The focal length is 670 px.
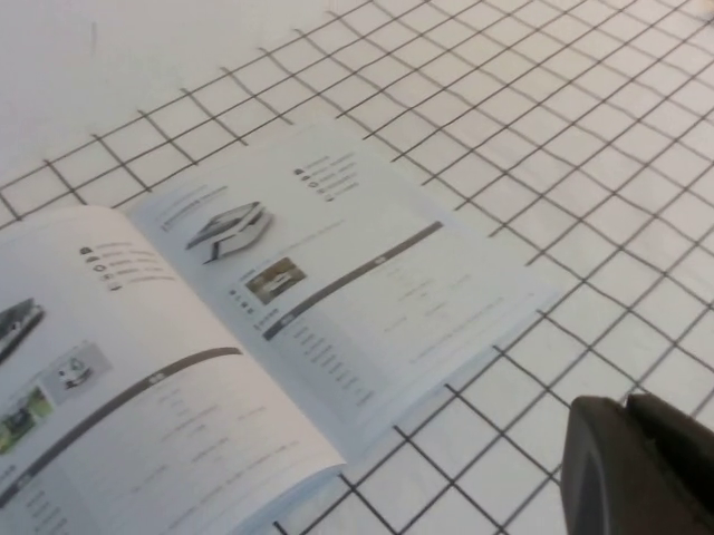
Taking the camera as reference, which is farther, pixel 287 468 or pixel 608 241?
pixel 608 241

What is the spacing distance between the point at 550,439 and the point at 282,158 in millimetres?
338

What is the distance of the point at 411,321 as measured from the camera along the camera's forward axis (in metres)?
0.508

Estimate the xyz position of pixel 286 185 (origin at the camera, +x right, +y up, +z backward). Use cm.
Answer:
(-5.9, 8.1, -59.8)

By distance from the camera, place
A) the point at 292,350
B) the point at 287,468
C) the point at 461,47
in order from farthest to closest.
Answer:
1. the point at 461,47
2. the point at 292,350
3. the point at 287,468

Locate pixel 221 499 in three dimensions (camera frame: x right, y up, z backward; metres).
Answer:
(-0.073, -0.124, -0.376)

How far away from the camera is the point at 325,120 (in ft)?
2.143

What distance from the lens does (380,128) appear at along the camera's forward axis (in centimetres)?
64.6

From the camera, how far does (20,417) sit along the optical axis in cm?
40.3

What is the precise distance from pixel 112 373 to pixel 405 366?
19.8 cm

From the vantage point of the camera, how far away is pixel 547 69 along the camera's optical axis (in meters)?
0.699

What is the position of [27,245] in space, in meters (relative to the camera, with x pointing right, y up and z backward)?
(-0.230, 0.022, -0.481)

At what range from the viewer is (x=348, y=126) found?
2.128 ft

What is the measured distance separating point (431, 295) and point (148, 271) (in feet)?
0.692

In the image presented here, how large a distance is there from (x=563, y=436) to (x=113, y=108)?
1.528 feet

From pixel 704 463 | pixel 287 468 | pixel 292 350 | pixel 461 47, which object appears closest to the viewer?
pixel 704 463

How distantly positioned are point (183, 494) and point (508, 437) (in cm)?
21.2

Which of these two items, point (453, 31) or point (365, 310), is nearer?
point (365, 310)

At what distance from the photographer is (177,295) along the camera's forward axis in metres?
0.469

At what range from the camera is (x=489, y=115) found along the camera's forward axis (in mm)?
657

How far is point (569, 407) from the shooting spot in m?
0.466

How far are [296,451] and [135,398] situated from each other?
10.3 cm

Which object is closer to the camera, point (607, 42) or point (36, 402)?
point (36, 402)
